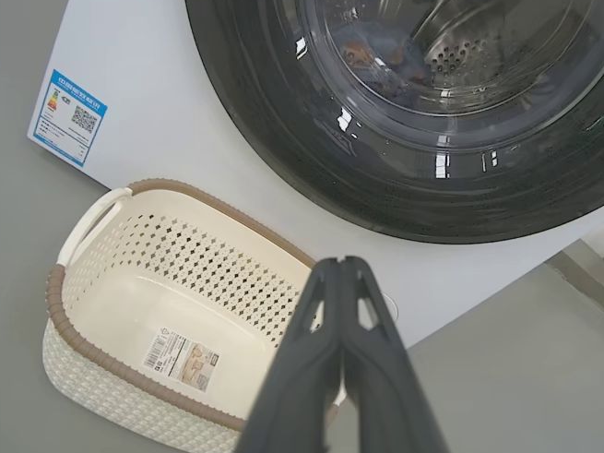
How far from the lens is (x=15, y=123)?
0.599 m

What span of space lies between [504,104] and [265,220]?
0.311 meters

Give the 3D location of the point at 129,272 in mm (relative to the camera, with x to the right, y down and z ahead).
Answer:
(-202, 54, 560)

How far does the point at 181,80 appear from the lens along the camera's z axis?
47.4cm

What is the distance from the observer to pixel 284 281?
57.1cm

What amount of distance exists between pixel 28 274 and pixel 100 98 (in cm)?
20.2

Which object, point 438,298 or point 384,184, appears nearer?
point 384,184

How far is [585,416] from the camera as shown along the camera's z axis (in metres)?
0.971

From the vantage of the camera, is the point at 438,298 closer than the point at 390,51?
No

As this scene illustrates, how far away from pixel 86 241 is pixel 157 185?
97 millimetres

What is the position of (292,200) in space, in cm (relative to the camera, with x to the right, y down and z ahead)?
(-1.1, -3.0, 54.4)

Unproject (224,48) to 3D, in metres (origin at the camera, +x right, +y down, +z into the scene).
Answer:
(-0.071, -0.163, 0.412)

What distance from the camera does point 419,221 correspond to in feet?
1.532

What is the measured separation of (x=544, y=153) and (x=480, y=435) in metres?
0.538

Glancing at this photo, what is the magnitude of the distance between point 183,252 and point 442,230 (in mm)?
306

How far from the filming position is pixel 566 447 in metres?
0.860

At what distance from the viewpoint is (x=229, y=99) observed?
44.0 centimetres

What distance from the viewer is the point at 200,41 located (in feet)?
1.357

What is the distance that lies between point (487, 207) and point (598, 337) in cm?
119.3

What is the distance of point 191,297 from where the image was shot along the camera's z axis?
1.935ft

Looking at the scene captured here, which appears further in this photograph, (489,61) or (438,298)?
(438,298)
